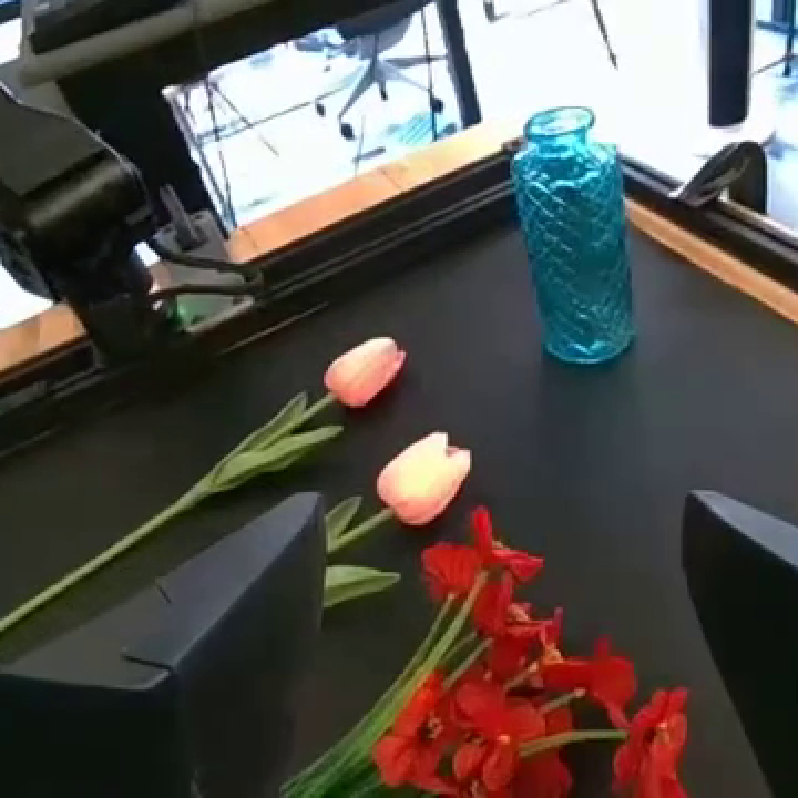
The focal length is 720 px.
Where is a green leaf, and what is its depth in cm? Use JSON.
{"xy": [353, 579], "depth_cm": 31.1}
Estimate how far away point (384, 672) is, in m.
0.30
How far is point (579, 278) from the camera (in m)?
0.37
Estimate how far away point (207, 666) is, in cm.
6.4
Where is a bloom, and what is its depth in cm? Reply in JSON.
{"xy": [366, 366], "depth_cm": 41.5}
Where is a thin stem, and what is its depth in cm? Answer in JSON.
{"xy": [382, 517], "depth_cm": 34.7}
